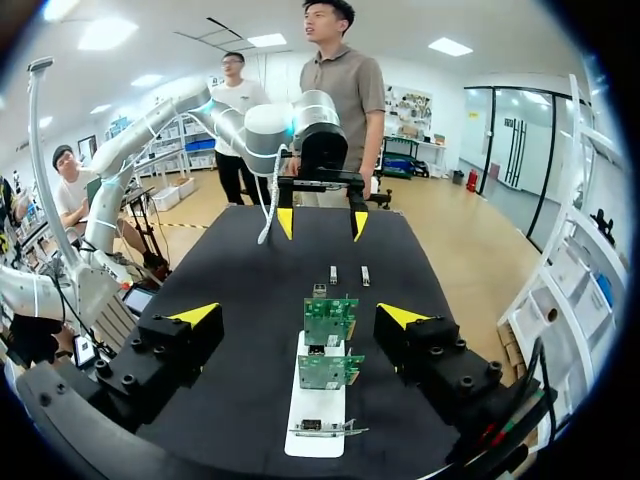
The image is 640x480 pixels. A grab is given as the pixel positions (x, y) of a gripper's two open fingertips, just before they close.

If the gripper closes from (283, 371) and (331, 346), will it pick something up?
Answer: Yes

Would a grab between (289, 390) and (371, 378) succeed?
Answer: No

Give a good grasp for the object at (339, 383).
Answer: [[289, 365], [367, 360]]

